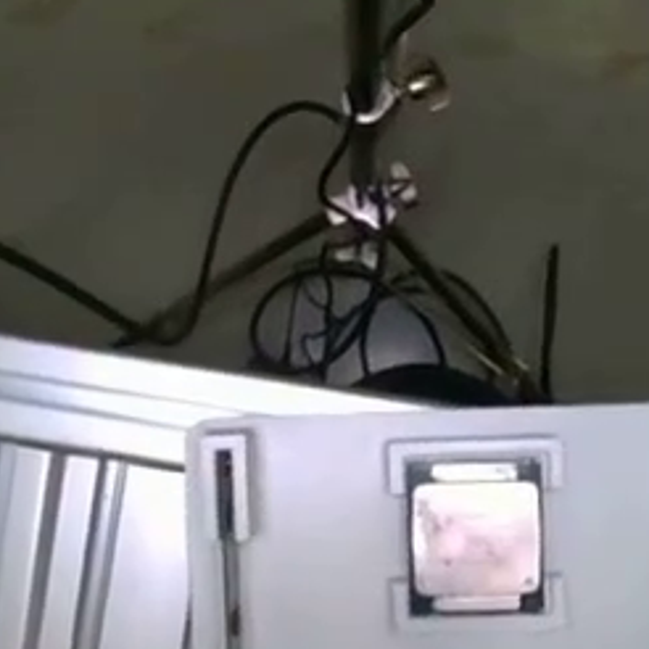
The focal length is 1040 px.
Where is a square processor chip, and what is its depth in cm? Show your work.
Position in the image: (476, 510)
Endpoints: (474, 463), (477, 614)
Span in pixels = √((477 − 474)² + (614 − 463)²) = 151 px
Physical span ≈ 5.0 cm
Distance from the camera = focal length × physical span / span in pixels = 1040 × 5.0 / 151 = 34.4 cm
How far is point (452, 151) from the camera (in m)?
1.218
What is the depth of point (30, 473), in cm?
37.2
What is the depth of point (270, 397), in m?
0.367
